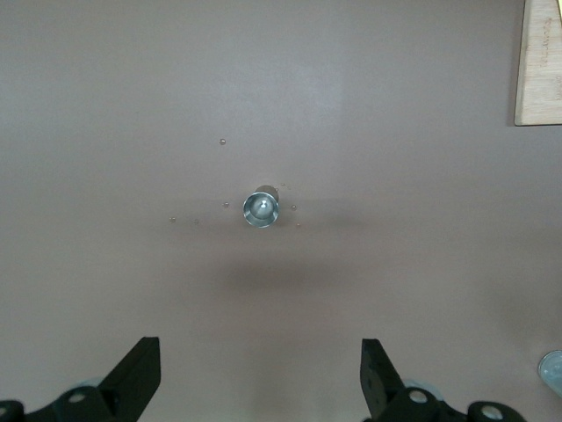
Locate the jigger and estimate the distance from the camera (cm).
x=261, y=208, 46.0 cm

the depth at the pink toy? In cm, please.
No pink toy visible.

